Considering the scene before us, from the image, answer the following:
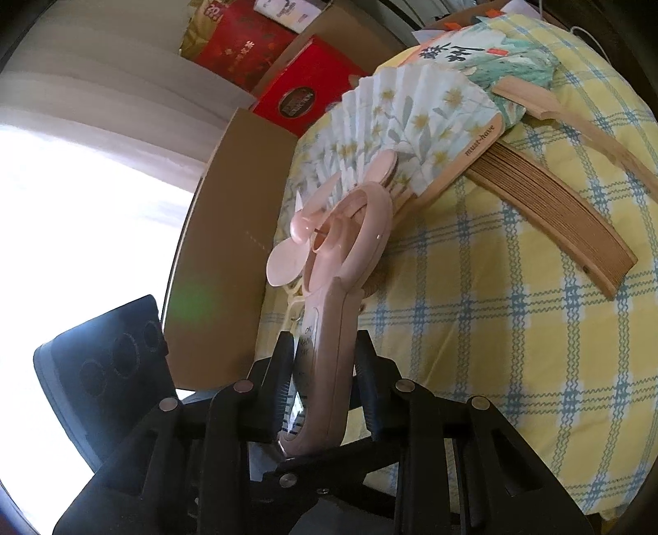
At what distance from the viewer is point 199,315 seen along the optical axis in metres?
0.25

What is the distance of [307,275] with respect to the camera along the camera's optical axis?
0.487ft

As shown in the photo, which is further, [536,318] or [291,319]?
[291,319]

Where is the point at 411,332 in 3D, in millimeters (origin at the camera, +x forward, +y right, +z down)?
(138, 51, 35)

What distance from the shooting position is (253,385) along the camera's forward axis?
0.265 feet

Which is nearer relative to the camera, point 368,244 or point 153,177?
point 368,244

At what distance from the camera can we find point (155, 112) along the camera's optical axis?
397 mm

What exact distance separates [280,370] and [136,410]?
82mm

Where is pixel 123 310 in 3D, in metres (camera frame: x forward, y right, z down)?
(0.101, -0.104, 0.020)

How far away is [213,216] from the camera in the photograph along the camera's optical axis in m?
0.27

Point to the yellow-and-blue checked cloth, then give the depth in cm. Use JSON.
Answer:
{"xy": [514, 329], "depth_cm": 9.2}

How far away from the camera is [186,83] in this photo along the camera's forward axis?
469 mm

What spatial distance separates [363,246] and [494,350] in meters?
0.08

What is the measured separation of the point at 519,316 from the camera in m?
0.09

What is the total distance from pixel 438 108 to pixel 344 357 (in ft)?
0.50

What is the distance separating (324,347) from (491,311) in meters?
0.08

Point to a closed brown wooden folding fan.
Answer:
(551, 222)

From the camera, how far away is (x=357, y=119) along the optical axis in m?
0.19

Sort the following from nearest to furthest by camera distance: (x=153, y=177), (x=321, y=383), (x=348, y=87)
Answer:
1. (x=321, y=383)
2. (x=153, y=177)
3. (x=348, y=87)
